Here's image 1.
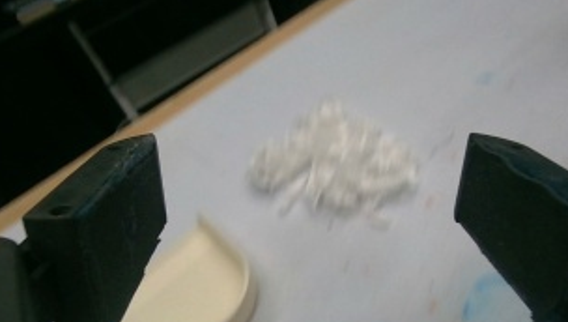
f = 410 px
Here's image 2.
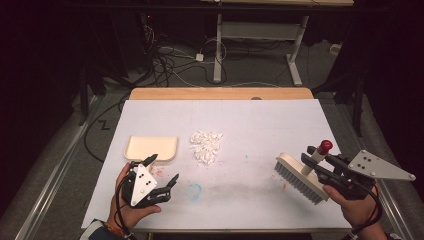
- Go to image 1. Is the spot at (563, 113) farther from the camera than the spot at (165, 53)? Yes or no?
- No.
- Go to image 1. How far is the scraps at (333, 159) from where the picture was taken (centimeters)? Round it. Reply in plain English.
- I'd estimate 31 cm.
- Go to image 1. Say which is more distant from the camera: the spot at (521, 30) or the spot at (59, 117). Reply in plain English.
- That would be the spot at (59, 117).
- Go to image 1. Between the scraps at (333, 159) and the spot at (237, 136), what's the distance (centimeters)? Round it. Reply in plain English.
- Looks like 11 cm.
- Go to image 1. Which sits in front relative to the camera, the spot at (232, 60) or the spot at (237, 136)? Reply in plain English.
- It's the spot at (237, 136).
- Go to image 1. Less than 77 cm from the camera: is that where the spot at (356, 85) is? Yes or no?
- Yes.
